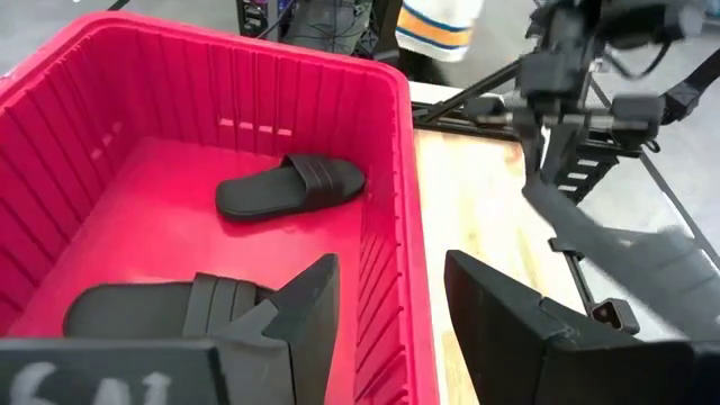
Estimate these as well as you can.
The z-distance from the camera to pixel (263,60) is 520 millimetres.
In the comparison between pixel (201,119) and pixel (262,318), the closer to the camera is pixel (262,318).
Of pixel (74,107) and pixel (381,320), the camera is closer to pixel (381,320).
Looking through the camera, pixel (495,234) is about 629 millimetres away.
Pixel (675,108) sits 724 millimetres from the camera.
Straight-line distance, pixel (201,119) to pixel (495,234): 534 millimetres.
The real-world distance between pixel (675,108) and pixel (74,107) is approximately 1032 millimetres.
